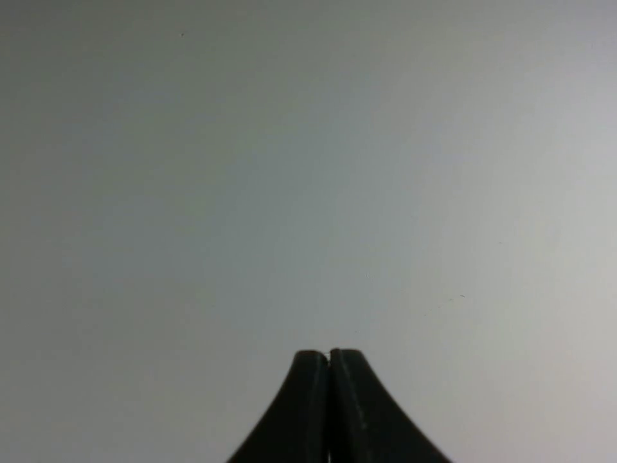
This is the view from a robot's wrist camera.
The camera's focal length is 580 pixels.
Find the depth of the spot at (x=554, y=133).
Roughly 37.3 cm.
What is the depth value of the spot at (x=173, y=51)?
36.2 cm from the camera.
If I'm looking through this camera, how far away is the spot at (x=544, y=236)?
Roughly 35.9 cm from the viewpoint.
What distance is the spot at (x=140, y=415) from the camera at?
The depth is 31.7 cm.
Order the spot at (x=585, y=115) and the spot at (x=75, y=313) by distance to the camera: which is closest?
That's the spot at (x=75, y=313).
